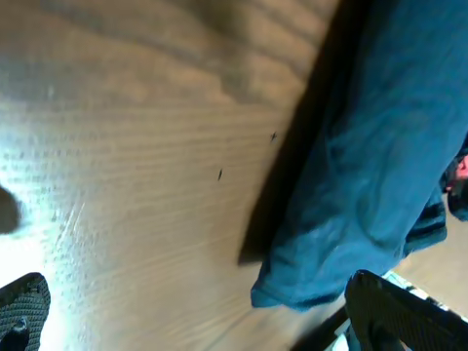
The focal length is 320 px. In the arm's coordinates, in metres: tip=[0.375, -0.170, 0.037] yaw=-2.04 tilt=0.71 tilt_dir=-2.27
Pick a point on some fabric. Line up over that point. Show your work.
Fabric: at (420, 113)
Spot straight below the gripper: (118, 206)
Error right in the image: about 0.135 m
Error up in the image: about 0.021 m
Image right, in the arm's axes = (cos(yaw), sin(yaw)) = (cos(-2.04), sin(-2.04)) = (-0.452, -0.892)
Image up, in the arm's axes = (-sin(yaw), cos(yaw)) = (0.892, -0.452)
Move = error right * image right + error up * image up = 0.135 * (-0.452, -0.892) + 0.021 * (0.892, -0.452) = (-0.042, -0.130) m
New position = tip + move = (0.375, -0.170) + (-0.042, -0.130) = (0.333, -0.300) m
Length of the move = sqrt((-0.042)^2 + (-0.130)^2) = 0.137 m
Lined up before the move (within 0.02 m)? 0.137 >= 0.02, so no
